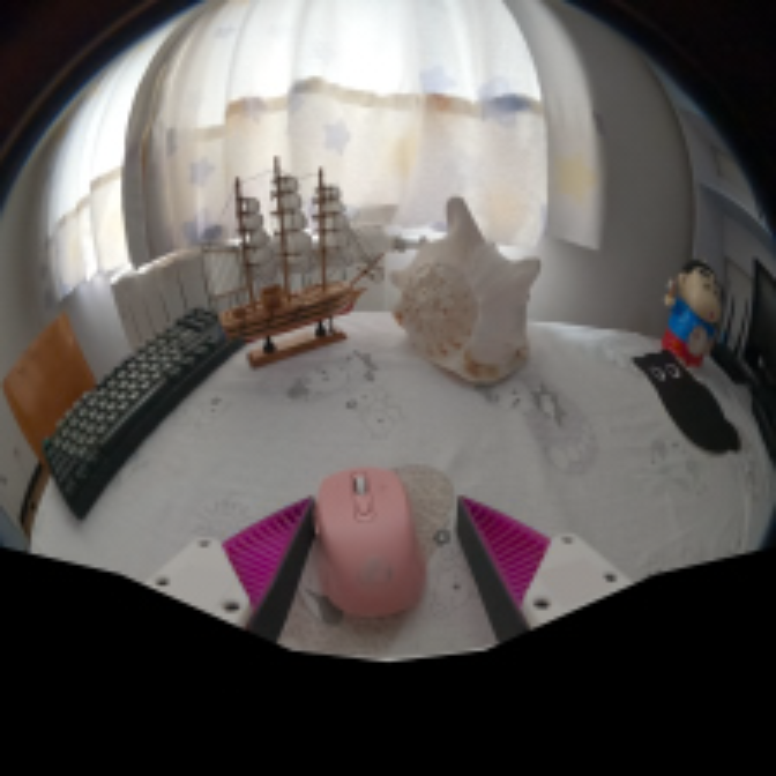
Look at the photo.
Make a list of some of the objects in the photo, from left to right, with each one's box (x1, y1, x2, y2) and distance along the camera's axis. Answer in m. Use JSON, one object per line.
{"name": "wooden model ship", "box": [215, 159, 385, 367], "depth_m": 0.317}
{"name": "white seashell", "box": [391, 197, 540, 385], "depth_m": 0.300}

